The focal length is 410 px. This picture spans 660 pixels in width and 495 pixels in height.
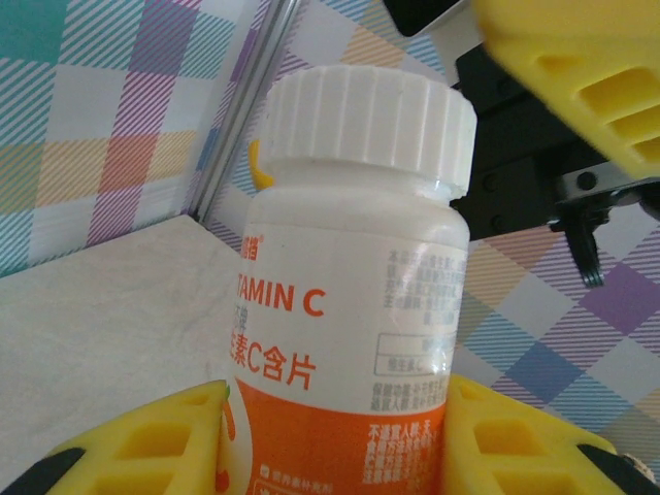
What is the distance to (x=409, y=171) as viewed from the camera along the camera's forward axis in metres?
0.064

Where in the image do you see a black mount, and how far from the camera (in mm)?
(516,175), 140 mm

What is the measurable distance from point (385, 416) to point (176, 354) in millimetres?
493

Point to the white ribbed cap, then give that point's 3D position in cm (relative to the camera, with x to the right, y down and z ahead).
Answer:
(366, 114), at (0.7, -2.1, 6.2)

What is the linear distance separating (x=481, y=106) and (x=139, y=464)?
5.69 inches

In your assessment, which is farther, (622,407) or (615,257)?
(622,407)

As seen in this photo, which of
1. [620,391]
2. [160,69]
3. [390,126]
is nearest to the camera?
[390,126]

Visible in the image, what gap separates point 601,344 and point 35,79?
825 mm

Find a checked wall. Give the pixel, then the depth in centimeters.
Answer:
(94, 114), 47.2 centimeters

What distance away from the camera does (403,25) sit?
16.0cm

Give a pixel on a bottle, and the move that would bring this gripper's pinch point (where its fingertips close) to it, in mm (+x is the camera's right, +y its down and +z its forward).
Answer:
[351, 310], offset (3, -26, -30)

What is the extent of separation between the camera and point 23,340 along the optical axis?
425 millimetres

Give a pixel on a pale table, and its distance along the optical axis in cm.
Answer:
(114, 321), 50.0 cm

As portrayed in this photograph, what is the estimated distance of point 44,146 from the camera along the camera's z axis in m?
0.438

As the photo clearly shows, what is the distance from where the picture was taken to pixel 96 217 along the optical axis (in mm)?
576

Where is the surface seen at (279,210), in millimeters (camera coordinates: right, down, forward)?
(-7, -6, 67)

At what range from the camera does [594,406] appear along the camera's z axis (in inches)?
26.28

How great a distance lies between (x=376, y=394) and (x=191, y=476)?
1.25 inches

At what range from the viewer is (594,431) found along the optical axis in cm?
68.0

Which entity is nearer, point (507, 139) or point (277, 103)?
point (277, 103)

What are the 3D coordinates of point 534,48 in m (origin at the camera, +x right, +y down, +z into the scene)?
(0.033, -0.031, 0.063)

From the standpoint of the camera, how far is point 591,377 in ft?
2.153
